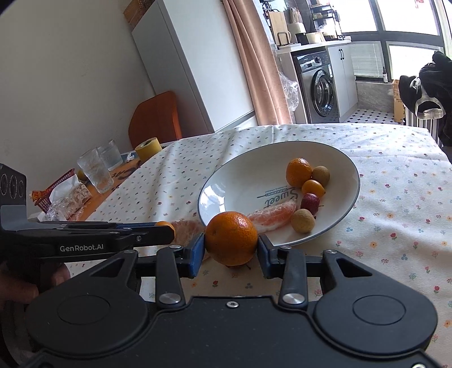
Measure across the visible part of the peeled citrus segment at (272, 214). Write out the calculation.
True span ≈ 2.5 cm
Endpoints: (270, 206), (277, 228)
Span in the image = √((277 − 270)² + (228 − 206)²) = 23 px
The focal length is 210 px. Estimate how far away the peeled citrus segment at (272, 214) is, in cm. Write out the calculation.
Distance = focal length × true span / span in the image = 210 × 2.5 / 23 = 22.8 cm
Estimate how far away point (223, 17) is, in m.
0.923
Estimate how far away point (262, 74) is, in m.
1.107
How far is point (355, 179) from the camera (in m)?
0.211
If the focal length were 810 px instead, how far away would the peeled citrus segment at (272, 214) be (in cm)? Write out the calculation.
Distance = focal length × true span / span in the image = 810 × 2.5 / 23 = 88.0 cm
